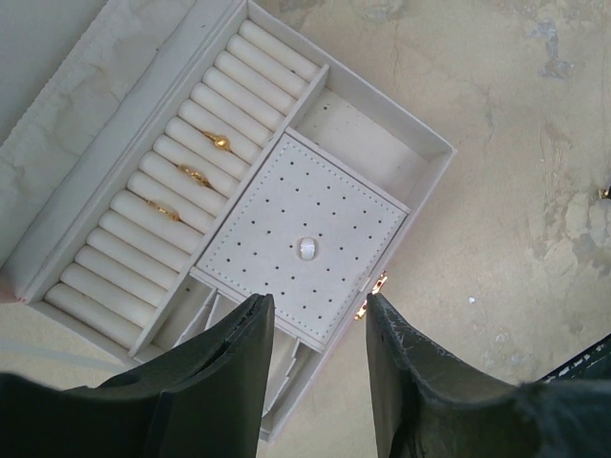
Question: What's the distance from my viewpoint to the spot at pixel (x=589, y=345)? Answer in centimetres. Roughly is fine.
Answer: About 36 cm

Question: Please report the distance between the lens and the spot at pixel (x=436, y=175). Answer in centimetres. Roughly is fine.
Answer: About 26 cm

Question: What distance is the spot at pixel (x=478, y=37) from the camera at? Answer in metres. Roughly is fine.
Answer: About 0.36 m

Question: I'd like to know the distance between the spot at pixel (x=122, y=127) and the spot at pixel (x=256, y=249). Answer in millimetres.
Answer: About 106 mm

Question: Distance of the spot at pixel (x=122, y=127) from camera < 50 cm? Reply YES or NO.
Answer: YES

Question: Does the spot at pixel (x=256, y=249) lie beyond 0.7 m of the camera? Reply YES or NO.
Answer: NO

